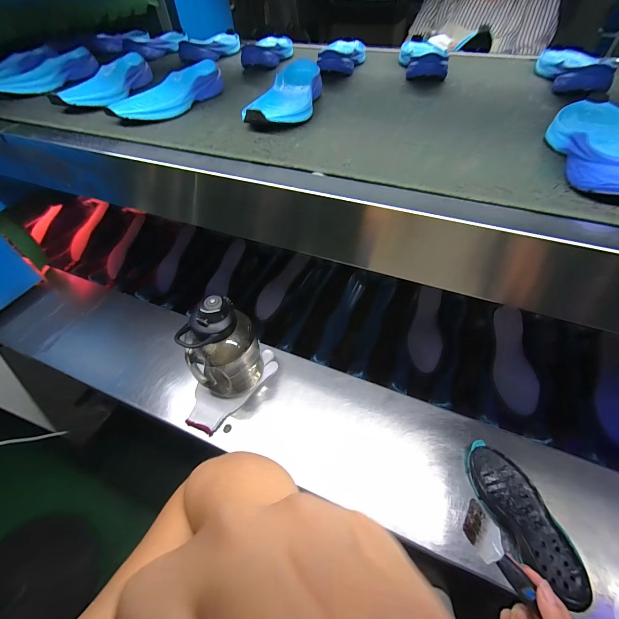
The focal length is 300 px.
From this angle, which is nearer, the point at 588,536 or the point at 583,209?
the point at 583,209

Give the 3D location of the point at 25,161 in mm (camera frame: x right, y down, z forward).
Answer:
(-490, -255, 517)

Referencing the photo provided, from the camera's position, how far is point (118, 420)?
1.08m

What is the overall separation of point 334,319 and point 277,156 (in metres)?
0.44

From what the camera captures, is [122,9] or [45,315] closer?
[45,315]

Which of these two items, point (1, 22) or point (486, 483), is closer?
point (486, 483)

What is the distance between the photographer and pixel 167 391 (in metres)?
0.62

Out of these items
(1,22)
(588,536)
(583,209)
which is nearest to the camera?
(583,209)

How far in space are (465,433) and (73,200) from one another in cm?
133.8

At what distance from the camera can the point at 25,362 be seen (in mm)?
759

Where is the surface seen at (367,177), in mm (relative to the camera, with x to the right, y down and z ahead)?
(72, -164, 374)

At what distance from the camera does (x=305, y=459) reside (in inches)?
22.21

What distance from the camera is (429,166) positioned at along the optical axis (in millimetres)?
392

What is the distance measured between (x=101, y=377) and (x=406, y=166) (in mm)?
698

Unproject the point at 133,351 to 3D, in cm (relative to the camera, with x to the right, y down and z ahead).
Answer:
(-40.2, 9.6, 68.4)

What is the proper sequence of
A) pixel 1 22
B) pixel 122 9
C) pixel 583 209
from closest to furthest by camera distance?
pixel 583 209, pixel 1 22, pixel 122 9

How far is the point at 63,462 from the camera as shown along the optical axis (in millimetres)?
924

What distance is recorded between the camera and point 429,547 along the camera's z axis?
0.46 m

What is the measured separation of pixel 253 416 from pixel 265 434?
4.3 centimetres

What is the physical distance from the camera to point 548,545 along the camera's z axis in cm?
44.2

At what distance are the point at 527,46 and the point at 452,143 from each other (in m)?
0.92

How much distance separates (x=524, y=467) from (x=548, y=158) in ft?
1.61

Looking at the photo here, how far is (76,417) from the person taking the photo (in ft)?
3.00
